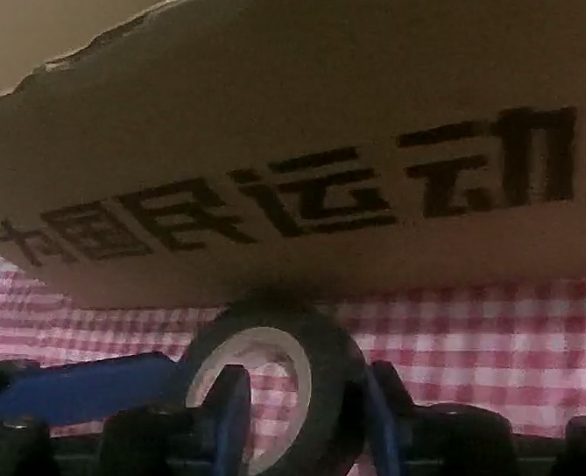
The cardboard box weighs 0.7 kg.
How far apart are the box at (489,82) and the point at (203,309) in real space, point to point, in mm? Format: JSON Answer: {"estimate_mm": 148}
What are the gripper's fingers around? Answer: The side of a black ring, like a tape roll
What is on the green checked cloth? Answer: The checked cloth is pink and white, not green
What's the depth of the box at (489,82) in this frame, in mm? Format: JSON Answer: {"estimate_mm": 93}
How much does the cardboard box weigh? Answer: 0.7 kg
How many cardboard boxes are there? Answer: One
